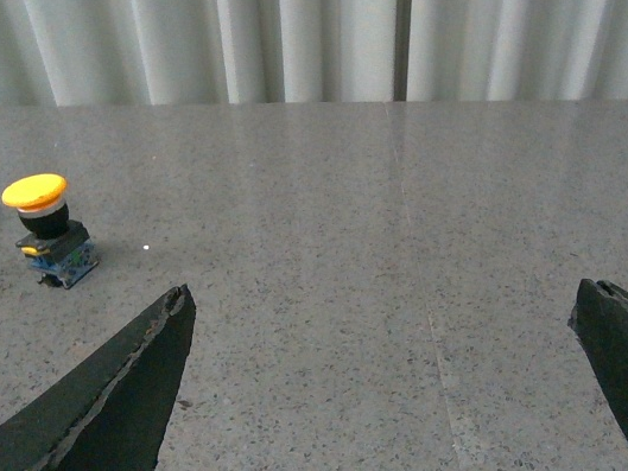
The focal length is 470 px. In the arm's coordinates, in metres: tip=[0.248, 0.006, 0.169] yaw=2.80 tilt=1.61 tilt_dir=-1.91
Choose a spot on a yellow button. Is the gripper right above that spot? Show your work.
Yellow button: pixel (37, 191)
Going straight down, the gripper lands: below the picture
Error right in the picture ≈ -0.209 m
Error up in the picture ≈ 0.199 m
Picture right, in the arm's axes = (cos(yaw), sin(yaw)) = (cos(2.80), sin(2.80)) = (-0.942, 0.335)
Picture up, in the arm's axes = (-sin(yaw), cos(yaw)) = (-0.335, -0.942)
Move = error right × picture right + error up × picture up = -0.209 × (-0.942, 0.335) + 0.199 × (-0.335, -0.942) = (0.130, -0.257) m
Goal = tip + move = (0.248, 0.006) + (0.130, -0.257) = (0.378, -0.251) m
Distance to move = √(0.130² + (-0.257)²) = 0.288 m
Lined up (within 0.02 m)? 0.288 ≥ 0.02, so no
